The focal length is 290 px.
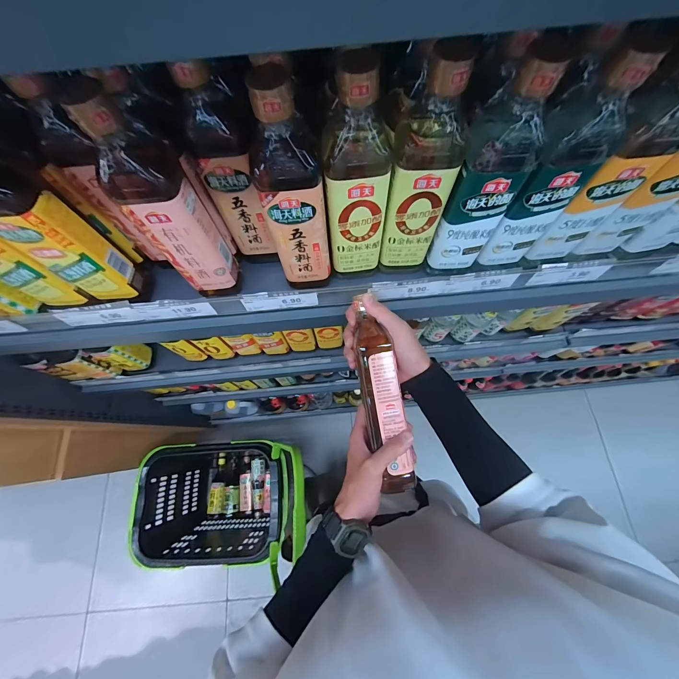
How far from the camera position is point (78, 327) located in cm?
40.8

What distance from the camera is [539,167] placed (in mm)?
268

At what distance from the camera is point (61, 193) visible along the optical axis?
299mm

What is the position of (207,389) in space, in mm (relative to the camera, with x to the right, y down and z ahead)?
(-451, 172, 995)

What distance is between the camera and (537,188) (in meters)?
0.283

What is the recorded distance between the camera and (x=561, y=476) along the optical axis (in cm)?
152.7

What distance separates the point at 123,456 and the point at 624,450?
2297 mm

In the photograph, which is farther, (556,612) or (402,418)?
(402,418)

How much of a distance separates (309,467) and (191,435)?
544 millimetres

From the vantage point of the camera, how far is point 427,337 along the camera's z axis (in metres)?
0.695

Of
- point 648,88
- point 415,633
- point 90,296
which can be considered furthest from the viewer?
point 90,296

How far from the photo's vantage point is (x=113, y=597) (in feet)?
4.467

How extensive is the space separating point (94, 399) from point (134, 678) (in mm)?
1294

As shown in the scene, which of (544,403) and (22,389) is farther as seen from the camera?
(544,403)

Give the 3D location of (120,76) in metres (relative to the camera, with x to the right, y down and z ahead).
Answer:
(-0.172, -0.206, 0.228)

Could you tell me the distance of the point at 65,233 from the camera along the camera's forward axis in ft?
0.951

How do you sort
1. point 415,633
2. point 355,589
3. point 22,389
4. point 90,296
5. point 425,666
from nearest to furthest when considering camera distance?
point 425,666 < point 415,633 < point 355,589 < point 90,296 < point 22,389

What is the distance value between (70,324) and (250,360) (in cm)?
35.5

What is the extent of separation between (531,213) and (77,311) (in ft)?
1.825

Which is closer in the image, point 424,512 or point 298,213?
point 298,213

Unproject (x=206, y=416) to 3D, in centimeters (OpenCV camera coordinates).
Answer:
(-60.0, 34.9, 131.4)

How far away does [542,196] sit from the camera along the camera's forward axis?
0.290 meters

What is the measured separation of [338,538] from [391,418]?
147 mm
